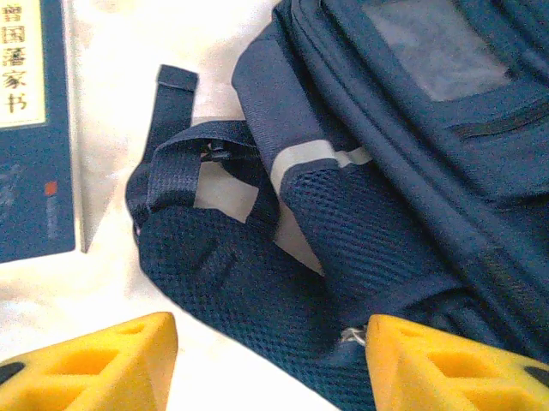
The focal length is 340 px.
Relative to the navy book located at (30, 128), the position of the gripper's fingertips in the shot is lower.
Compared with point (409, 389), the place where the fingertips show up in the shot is higher.
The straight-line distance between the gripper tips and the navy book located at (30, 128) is 182 mm.
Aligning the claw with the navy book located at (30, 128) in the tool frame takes 136 mm left and 30 mm up.
